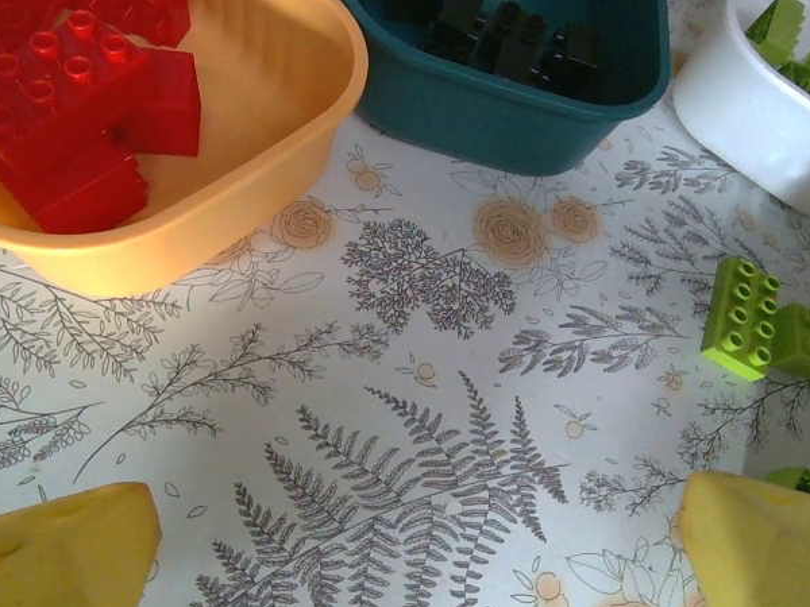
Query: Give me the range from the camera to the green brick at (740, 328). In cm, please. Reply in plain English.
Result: The distance from the camera to the green brick at (740, 328) is 27.2 cm.
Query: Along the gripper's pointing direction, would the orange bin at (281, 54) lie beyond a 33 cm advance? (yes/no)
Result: No.
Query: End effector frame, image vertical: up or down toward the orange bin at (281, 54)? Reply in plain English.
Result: Per the wrist feed, pointing the jaws at the orange bin at (281, 54) needs a move up.
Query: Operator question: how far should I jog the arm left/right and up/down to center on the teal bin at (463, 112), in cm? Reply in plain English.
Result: Relative to where the gripper currently aims, the teal bin at (463, 112) lies 2.4 cm right and 4.9 cm up.
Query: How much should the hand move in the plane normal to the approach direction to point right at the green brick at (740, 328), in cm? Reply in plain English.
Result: The sideways and vertical offset from the gripper's axis to the green brick at (740, 328) is 17.2 cm right and 5.4 cm down.
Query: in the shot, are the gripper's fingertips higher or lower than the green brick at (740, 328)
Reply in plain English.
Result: The gripper's fingertips are lower in the shot.
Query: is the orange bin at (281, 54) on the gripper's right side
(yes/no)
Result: No.
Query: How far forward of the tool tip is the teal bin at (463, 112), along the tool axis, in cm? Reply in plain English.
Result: The remaining forward travel before the fingers are even with the teal bin at (463, 112) is 18.9 cm.
